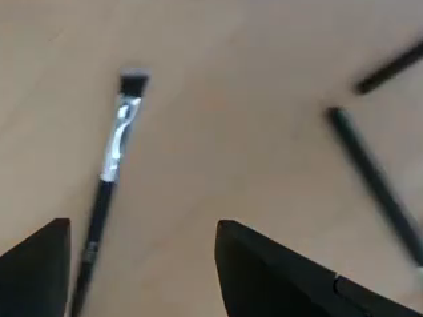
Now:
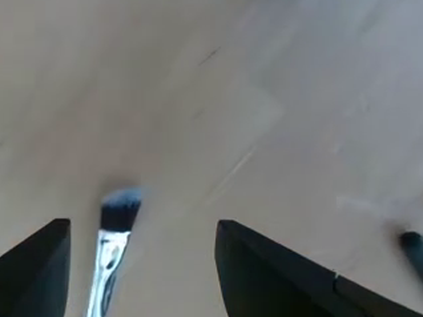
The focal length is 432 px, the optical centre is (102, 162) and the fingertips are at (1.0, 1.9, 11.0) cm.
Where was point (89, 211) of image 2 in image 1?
[113, 80]
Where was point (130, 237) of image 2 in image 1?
[141, 100]
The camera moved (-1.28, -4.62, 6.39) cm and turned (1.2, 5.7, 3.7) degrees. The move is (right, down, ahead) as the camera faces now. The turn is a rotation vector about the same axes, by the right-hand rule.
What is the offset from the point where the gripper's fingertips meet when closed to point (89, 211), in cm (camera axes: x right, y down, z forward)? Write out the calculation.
Match in image 1: (113, 80)
Lens distortion: small
Corrected for the turn = (113, 80) rotated by (-1.2, -5.7, -3.7) degrees = (65, 90)
Shift in y = 90 - 211 = -121 px
Pixels from centre = 90 - 162 = -72 px
Depth = (focal length × move down - pixels from centre × move ahead) / shift = (432 × (-4.62) - (-72) × 6.39) / (-121) = (-1995.84 - (-460.08)) / (-121) = -1535.76 / (-121) = 12.7 cm
Right of the camera = (x - centre x) × depth / focal length = (89 - 102) × 12.7 / 432 = -0.4 cm
Down from the camera = (y - centre y) × depth / focal length = (211 - 162) × 12.7 / 432 = 1.4 cm
Offset = (right, down, depth) - fingertips = (-0.4, 1.4, 12.7) - (1.0, 1.9, 11.0) = (-1.4, -0.5, 1.7) cm
Between the fingers? no
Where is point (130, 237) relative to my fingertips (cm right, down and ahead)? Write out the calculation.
Match in image 1: (141, 100)
Lens distortion: small
Corrected for the turn = (141, 100) rotated by (-1.2, -5.7, -3.7) degrees = (94, 108)
Shift in y = 108 - 237 = -129 px
Pixels from centre = 108 - 162 = -54 px
Depth = (focal length × move down - pixels from centre × move ahead) / shift = (432 × (-4.62) - (-54) × 6.39) / (-129) = (-1995.84 - (-345.06)) / (-129) = -1650.78 / (-129) = 12.8 cm
Right of the camera = (x - centre x) × depth / focal length = (130 - 102) × 12.8 / 432 = 0.8 cm
Down from the camera = (y - centre y) × depth / focal length = (237 - 162) × 12.8 / 432 = 2.2 cm
Offset = (right, down, depth) - fingertips = (0.8, 2.2, 12.8) - (1.0, 1.9, 11.0) = (-0.2, 0.3, 1.8) cm
Between the fingers? no
